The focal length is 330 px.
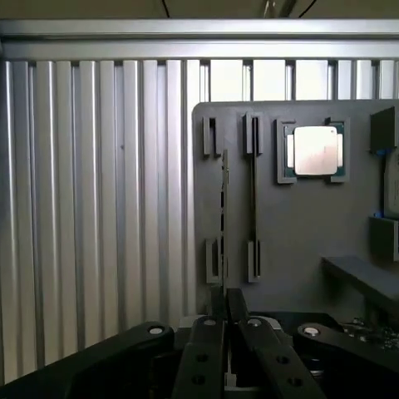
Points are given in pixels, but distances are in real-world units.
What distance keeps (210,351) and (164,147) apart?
24.0 centimetres

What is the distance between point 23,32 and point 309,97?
271 millimetres

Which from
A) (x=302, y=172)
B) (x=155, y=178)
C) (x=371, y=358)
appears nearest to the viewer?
(x=371, y=358)

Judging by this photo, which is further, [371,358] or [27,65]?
[27,65]

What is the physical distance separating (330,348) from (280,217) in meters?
0.213

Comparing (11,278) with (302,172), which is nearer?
(302,172)

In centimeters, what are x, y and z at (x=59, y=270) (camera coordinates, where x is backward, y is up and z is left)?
(-30.8, -6.8, 13.3)

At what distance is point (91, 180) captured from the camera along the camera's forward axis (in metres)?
0.306

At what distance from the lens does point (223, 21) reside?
0.303m

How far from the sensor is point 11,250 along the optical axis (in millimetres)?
307

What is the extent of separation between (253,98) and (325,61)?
7.6 cm

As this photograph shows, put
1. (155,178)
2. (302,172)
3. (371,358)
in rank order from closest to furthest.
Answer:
1. (371,358)
2. (302,172)
3. (155,178)

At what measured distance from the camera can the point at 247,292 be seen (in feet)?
0.992

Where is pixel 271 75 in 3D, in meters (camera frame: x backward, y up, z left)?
(-0.305, 0.115, -0.068)

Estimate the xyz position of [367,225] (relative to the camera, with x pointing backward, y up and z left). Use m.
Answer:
(-0.302, -0.024, -0.156)

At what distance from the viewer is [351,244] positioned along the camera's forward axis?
0.303 m

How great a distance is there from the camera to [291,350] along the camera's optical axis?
87 mm

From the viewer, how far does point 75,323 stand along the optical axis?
0.309 m

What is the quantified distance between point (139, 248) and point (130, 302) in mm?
52

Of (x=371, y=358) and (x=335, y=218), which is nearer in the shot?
(x=371, y=358)

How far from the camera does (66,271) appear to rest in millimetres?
307

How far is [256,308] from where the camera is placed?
302mm

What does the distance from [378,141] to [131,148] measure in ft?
0.723
